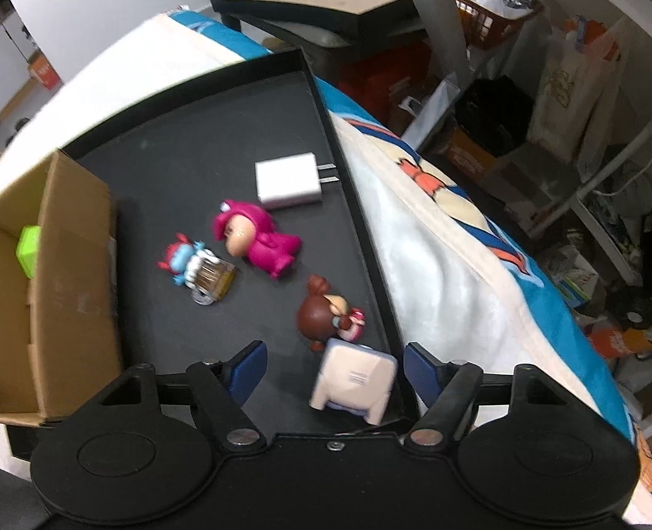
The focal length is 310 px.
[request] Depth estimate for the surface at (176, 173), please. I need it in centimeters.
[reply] I'd say 26.7cm.
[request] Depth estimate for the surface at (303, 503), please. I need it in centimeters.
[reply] I'd say 3.9cm.
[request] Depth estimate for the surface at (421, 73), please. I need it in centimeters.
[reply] I'd say 60.1cm.
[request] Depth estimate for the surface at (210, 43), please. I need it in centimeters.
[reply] I'd say 33.8cm.
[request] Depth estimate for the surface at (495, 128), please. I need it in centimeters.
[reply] I'd say 49.9cm.
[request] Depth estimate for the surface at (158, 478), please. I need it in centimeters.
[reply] I'd say 4.0cm.
